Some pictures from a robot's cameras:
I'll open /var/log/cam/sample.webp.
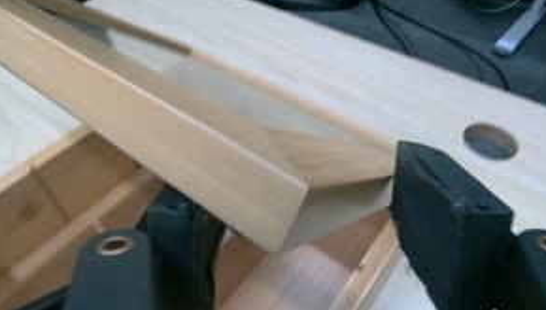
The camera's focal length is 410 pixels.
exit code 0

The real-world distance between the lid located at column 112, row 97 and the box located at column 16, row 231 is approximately 259 millimetres.
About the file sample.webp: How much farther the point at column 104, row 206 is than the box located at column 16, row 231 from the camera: 47 millimetres.
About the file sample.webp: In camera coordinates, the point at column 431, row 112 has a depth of 418 millimetres.
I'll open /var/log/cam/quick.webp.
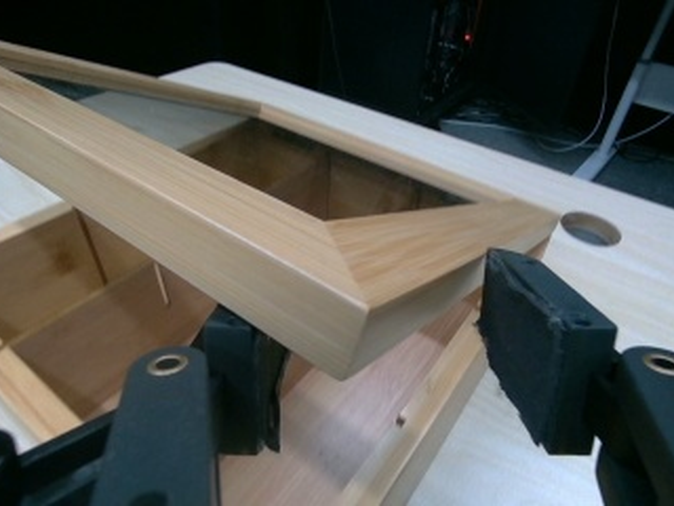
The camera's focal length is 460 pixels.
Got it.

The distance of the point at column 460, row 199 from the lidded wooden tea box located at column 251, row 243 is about 221 millimetres.
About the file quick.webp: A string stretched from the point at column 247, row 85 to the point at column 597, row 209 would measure 444 millimetres.
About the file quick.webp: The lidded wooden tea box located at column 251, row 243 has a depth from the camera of 76 millimetres.
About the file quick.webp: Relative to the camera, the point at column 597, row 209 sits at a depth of 410 millimetres.
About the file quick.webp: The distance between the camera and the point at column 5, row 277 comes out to 239 millimetres.
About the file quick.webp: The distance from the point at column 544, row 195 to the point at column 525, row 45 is 1773 millimetres.
